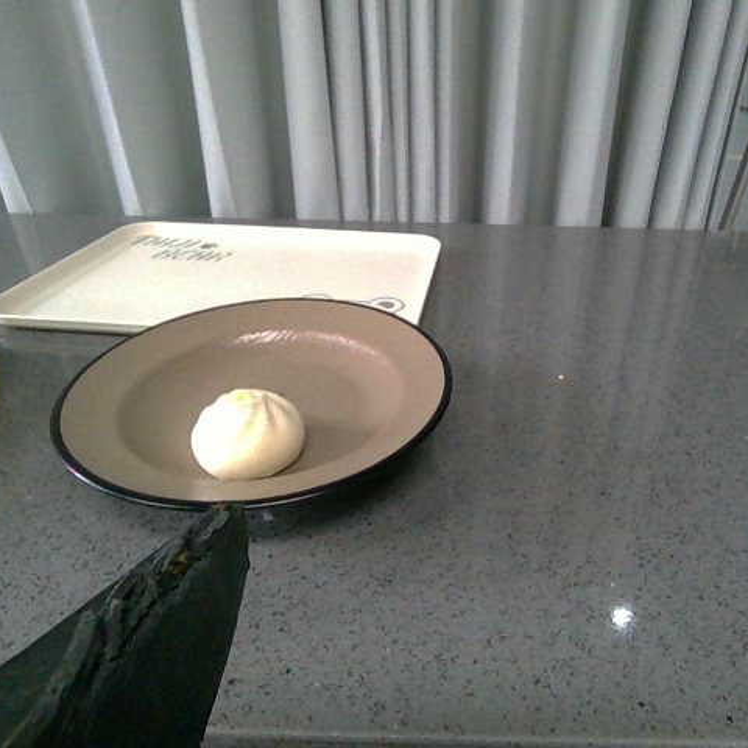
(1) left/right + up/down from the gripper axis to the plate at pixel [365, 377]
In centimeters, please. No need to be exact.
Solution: Shift 6 cm left and 14 cm down.
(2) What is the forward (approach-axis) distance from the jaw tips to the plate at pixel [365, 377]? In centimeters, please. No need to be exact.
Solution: Roughly 28 cm.
